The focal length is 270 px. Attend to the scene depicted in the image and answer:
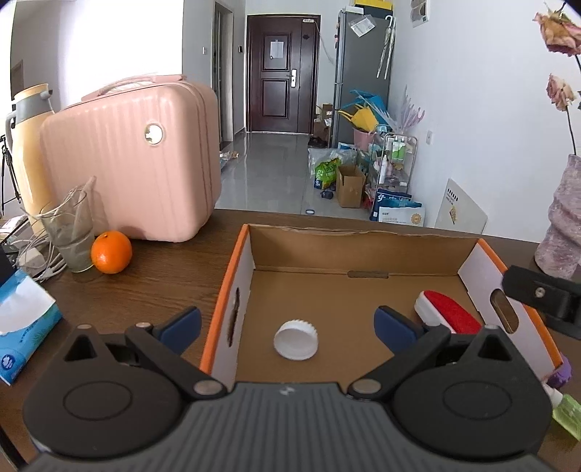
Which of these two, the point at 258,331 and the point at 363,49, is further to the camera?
the point at 363,49

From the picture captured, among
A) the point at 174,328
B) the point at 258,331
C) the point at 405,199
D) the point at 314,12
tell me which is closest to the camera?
the point at 174,328

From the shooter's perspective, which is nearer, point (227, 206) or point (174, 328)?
point (174, 328)

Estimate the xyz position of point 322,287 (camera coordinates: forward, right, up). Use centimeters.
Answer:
(33.8, 4.3, -5.7)

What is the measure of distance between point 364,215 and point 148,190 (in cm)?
190.3

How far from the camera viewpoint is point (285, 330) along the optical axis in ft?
0.80

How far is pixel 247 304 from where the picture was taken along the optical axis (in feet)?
1.01

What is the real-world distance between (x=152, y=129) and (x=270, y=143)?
150.30 inches

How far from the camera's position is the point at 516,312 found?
0.23m

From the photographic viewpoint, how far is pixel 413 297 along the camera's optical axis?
1.061 feet

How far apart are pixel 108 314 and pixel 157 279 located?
8.7 centimetres

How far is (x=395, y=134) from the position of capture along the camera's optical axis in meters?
1.69

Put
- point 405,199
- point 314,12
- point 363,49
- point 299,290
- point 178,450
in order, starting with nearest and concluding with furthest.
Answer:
1. point 178,450
2. point 299,290
3. point 405,199
4. point 363,49
5. point 314,12

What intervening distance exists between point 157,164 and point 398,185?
1865 mm

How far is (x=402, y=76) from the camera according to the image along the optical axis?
76.68 inches

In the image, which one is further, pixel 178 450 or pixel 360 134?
pixel 360 134

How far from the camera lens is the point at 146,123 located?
0.919 ft

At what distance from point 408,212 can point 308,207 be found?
86.8cm

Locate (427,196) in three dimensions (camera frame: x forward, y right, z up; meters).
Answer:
(1.543, 0.878, 0.285)

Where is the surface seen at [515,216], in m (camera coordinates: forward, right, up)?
(0.728, 0.825, 0.093)

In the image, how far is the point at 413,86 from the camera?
1.73 m

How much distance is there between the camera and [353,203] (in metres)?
2.16

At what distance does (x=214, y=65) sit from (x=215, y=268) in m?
3.43
